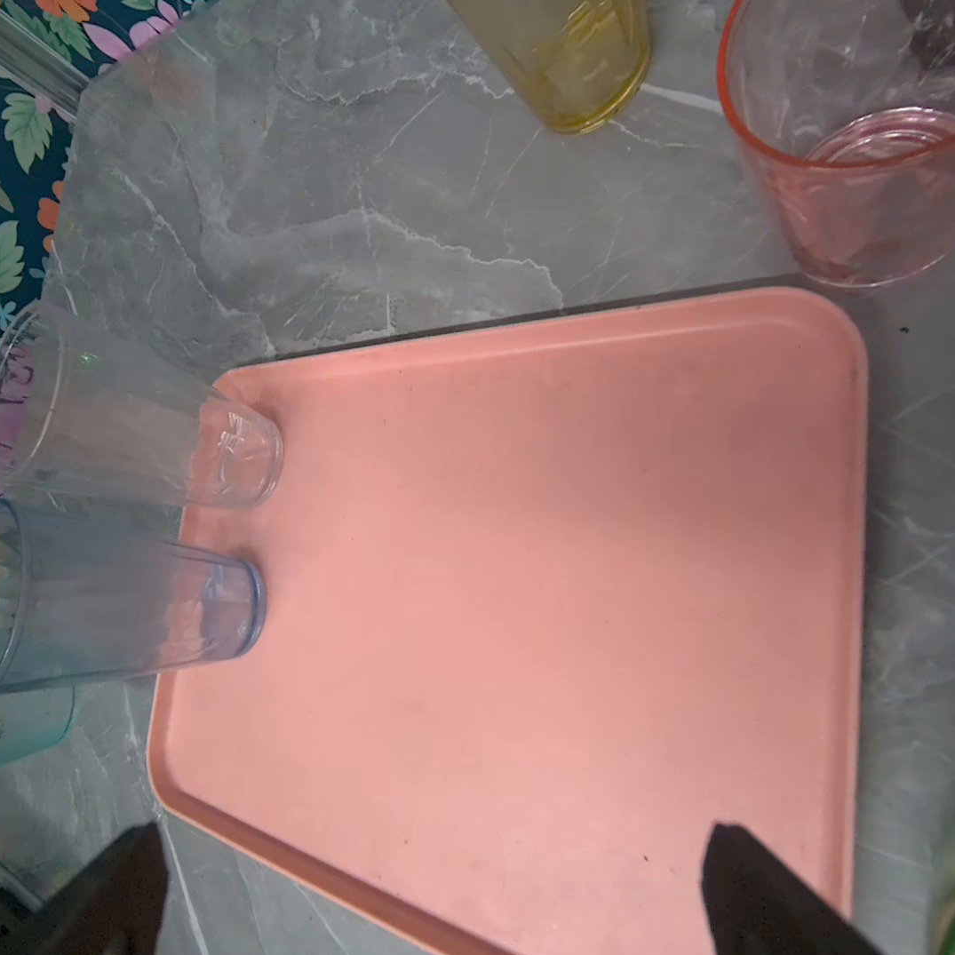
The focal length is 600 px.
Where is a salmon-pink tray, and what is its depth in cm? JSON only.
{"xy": [553, 542], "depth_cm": 27.3}
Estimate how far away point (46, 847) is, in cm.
47.6
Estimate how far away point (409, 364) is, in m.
0.334
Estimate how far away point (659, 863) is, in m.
0.230
